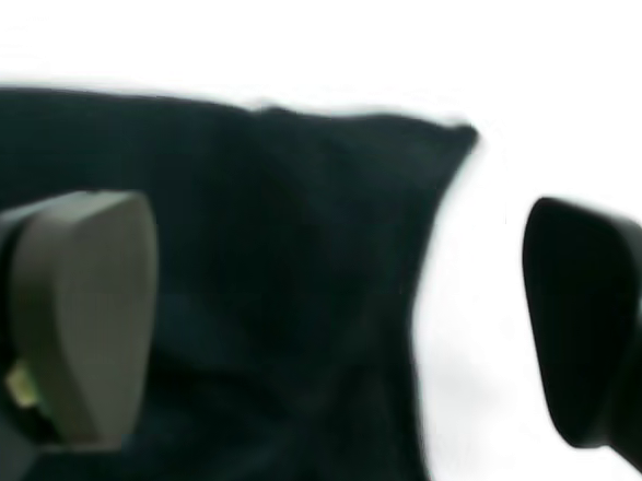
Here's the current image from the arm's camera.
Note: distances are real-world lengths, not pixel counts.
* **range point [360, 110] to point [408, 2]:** 40 mm
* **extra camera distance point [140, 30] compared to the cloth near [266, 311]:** 58 mm
